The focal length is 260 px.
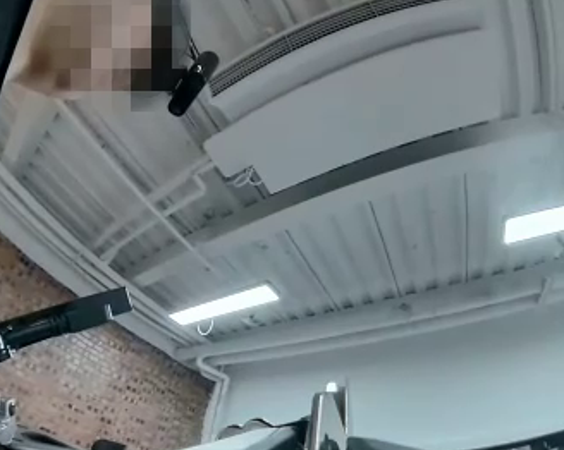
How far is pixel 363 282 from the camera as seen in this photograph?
2.420 meters

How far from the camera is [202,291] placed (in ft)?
8.999

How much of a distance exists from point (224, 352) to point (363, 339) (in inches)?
60.77

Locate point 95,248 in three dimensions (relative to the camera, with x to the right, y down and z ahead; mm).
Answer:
(-1752, 136, 2230)

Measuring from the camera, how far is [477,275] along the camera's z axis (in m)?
2.111

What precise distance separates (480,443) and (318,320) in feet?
6.209

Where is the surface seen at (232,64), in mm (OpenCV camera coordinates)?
(-262, -831, 1303)

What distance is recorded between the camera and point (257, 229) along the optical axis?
1.825 meters

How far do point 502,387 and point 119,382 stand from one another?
12.357 feet

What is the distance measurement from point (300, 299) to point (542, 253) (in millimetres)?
2572

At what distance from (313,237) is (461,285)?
1467mm

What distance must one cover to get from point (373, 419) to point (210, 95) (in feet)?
9.313

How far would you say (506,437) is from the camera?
116.0 centimetres

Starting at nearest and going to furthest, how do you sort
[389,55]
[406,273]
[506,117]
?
[389,55] < [506,117] < [406,273]

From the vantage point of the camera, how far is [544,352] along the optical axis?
143.4 centimetres

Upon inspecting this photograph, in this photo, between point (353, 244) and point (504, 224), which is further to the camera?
point (353, 244)

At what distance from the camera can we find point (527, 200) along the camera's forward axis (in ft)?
5.142

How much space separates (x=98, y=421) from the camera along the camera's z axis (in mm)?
1776

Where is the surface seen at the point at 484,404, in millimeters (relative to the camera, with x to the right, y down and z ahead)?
(1749, 1479, 1458)

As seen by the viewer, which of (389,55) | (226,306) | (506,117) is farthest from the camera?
(226,306)

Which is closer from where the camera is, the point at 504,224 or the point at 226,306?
the point at 504,224

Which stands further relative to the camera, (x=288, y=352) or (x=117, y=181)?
(x=288, y=352)

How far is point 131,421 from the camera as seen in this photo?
203.2 cm
